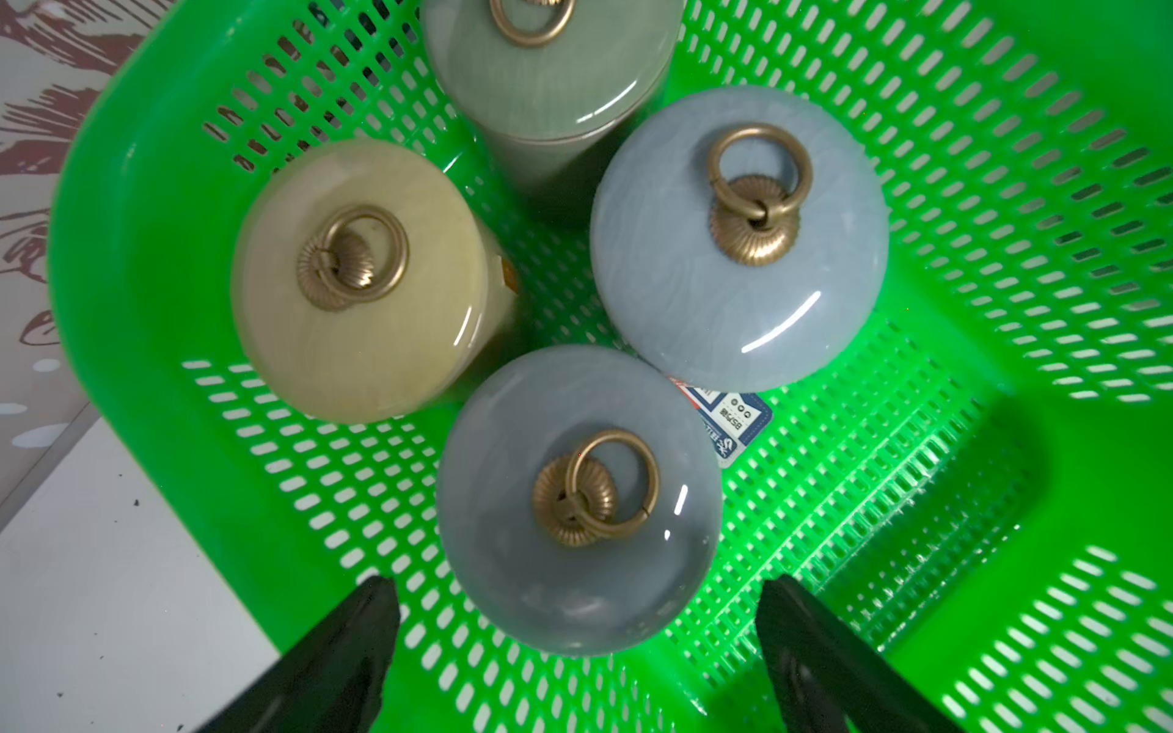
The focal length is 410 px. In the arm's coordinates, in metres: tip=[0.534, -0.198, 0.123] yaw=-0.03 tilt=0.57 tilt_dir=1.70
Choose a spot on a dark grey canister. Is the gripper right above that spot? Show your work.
Dark grey canister: pixel (577, 500)
Going straight down, the gripper lands at: (583, 575)
Error right in the picture: about -0.001 m
Error up in the picture: about 0.019 m
Picture right, in the arm's axes = (cos(yaw), sin(yaw)) = (cos(-0.03), sin(-0.03)) = (1.000, -0.030)
Picture up, in the arm's axes = (-sin(yaw), cos(yaw)) = (0.030, 1.000)
Move = error right * picture right + error up * picture up = -0.001 * (1.000, -0.030) + 0.019 * (0.030, 1.000) = (0.000, 0.019) m
Goal = tip + move = (0.534, -0.198) + (0.000, 0.019) = (0.534, -0.179) m
Length of the move = sqrt(0.000^2 + 0.019^2) = 0.019 m
Lined up (within 0.02 m)? 0.019 < 0.02, so yes
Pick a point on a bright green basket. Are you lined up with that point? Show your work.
Bright green basket: pixel (159, 253)
Going straight down, the gripper lands at: (583, 575)
Error right in the picture: about -0.142 m
Error up in the picture: about 0.087 m
Picture right, in the arm's axes = (cos(yaw), sin(yaw)) = (cos(-0.03), sin(-0.03)) = (1.000, -0.030)
Picture up, in the arm's axes = (-sin(yaw), cos(yaw)) = (0.030, 1.000)
Move = error right * picture right + error up * picture up = -0.142 * (1.000, -0.030) + 0.087 * (0.030, 1.000) = (-0.139, 0.091) m
Goal = tip + move = (0.534, -0.198) + (-0.139, 0.091) = (0.395, -0.107) m
Length of the move = sqrt((-0.139)^2 + 0.091^2) = 0.166 m
Lined up (within 0.02 m)? 0.166 >= 0.02, so no
